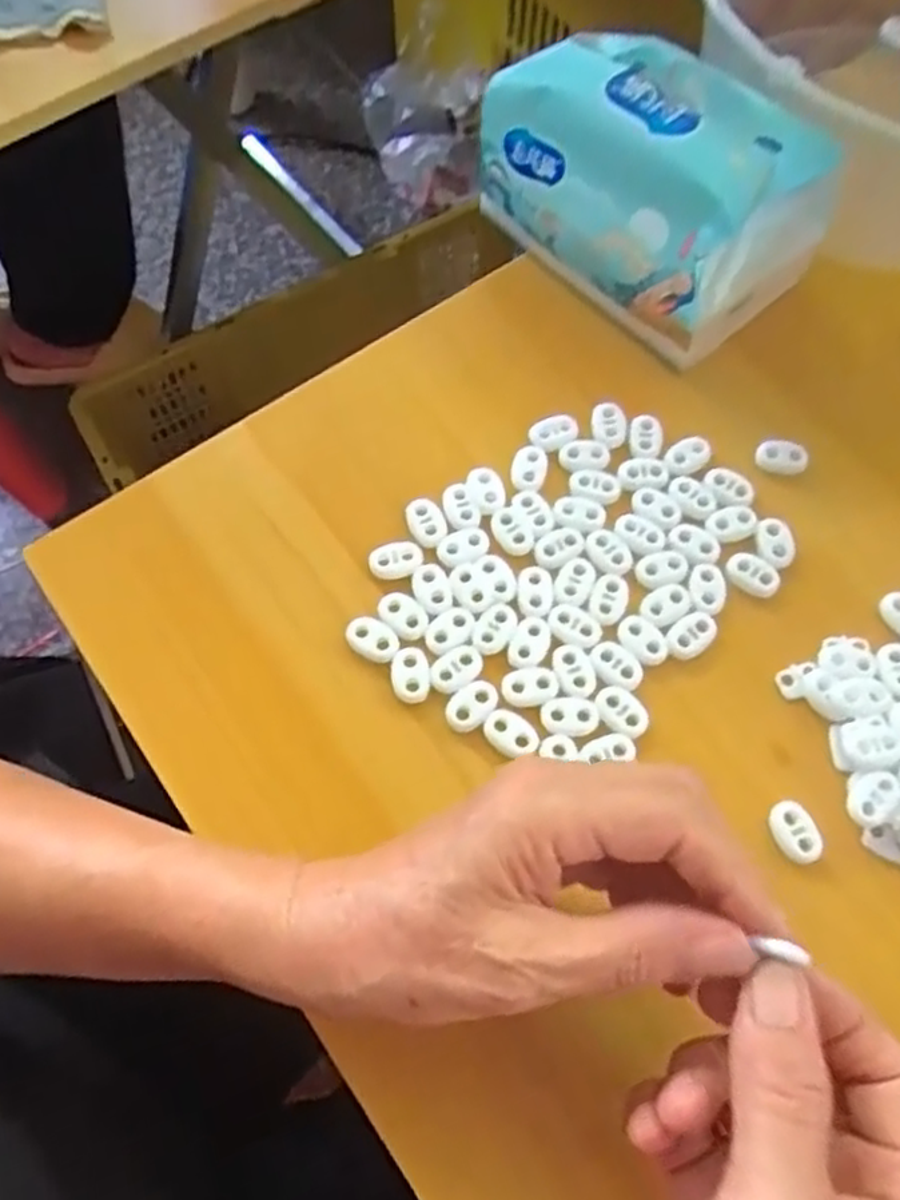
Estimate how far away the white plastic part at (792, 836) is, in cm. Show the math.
Endpoints: (780, 801), (812, 864)
True size ≈ 2.6 cm
Size in the image = √((812 − 780)² + (864 − 801)²) = 71 px
Focal length ≈ 850 px
Depth = focal length × true size ÷ size in the image = 850 × 2.6 ÷ 71 = 31.1 cm
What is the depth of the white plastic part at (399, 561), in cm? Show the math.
Endpoints: (367, 560), (424, 560)
True size ≈ 2.4 cm
Size in the image = 424 − 367 = 57 px
Depth = focal length × true size ÷ size in the image = 850 × 2.4 ÷ 57 = 35.8 cm
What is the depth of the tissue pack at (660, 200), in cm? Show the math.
Endpoints: (503, 68), (786, 292)
True size ≈ 16.6 cm
Size in the image = √((786 − 503)² + (292 − 68)²) = 361 px
Depth = focal length × true size ÷ size in the image = 850 × 16.6 ÷ 361 = 39.1 cm
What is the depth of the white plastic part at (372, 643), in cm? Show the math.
Endpoints: (348, 623), (394, 656)
True size ≈ 2.3 cm
Size in the image = √((394 − 348)² + (656 − 623)²) = 57 px
Depth = focal length × true size ÷ size in the image = 850 × 2.3 ÷ 57 = 34.3 cm
